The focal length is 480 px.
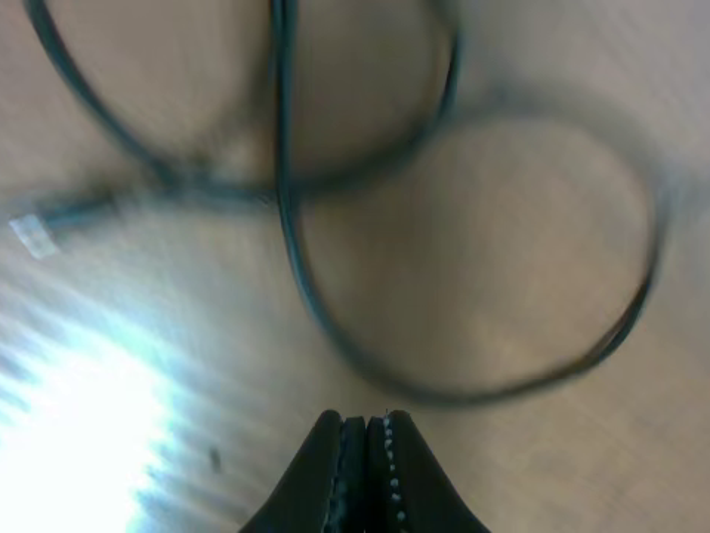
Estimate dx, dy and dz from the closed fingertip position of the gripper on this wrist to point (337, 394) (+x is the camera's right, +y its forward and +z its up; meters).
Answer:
(-0.008, 0.111, -0.021)

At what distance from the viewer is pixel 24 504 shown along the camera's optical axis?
0.181 meters

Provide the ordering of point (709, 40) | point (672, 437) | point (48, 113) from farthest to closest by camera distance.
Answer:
1. point (672, 437)
2. point (709, 40)
3. point (48, 113)

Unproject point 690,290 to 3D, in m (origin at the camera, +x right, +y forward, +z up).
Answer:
(0.176, 0.247, -0.013)

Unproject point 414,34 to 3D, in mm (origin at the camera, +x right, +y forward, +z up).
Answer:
(24, 191, 93)

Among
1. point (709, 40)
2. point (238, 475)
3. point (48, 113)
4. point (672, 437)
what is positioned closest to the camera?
point (48, 113)

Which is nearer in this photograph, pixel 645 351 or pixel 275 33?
pixel 275 33

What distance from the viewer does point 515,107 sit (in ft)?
0.679

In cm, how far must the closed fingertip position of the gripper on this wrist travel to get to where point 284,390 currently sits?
11.0

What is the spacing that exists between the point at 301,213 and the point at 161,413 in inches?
3.75

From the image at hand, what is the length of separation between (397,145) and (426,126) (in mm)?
15

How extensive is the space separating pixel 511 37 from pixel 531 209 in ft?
0.243

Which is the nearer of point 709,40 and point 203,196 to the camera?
point 203,196

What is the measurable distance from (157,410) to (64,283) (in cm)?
5.9

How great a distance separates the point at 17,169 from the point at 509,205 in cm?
19.0

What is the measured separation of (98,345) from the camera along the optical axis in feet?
0.588

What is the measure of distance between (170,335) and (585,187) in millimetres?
193

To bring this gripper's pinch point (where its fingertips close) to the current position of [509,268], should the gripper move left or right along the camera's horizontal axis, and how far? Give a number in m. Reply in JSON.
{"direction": "right", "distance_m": 0.070}

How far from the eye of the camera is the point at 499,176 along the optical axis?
210mm

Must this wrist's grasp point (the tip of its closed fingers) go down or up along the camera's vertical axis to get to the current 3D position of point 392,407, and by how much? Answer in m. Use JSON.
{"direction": "down", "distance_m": 0.029}

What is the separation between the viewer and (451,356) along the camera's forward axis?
21.8cm

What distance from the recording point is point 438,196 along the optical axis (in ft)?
0.671

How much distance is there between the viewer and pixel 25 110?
0.162 meters

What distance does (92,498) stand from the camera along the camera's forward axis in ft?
0.612

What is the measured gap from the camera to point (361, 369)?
20.7 centimetres

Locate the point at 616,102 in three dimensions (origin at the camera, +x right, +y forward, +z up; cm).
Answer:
(12.1, 21.9, 7.6)

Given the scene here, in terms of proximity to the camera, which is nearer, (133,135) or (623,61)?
(133,135)
